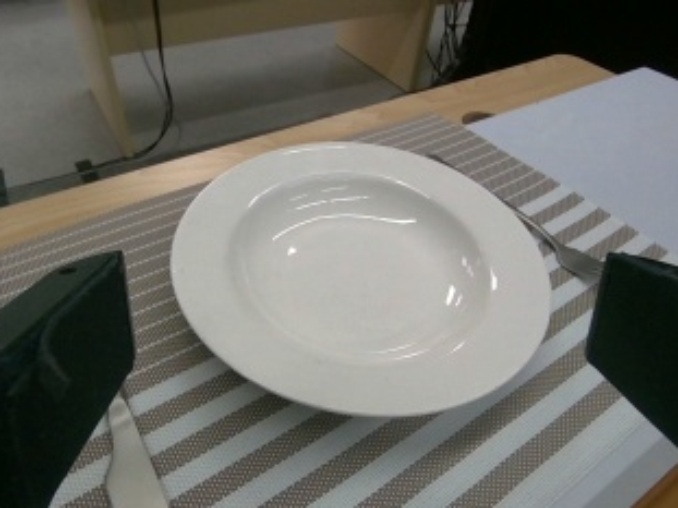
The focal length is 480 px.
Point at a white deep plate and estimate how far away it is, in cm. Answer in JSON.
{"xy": [360, 271], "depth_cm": 30.0}
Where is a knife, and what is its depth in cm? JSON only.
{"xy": [134, 467], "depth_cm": 21.4}
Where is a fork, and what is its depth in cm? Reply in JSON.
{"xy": [557, 247], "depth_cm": 33.2}
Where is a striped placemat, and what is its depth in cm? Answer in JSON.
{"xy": [336, 458], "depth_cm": 22.2}
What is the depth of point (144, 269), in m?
0.300
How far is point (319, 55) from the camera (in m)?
2.265
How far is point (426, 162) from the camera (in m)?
0.339
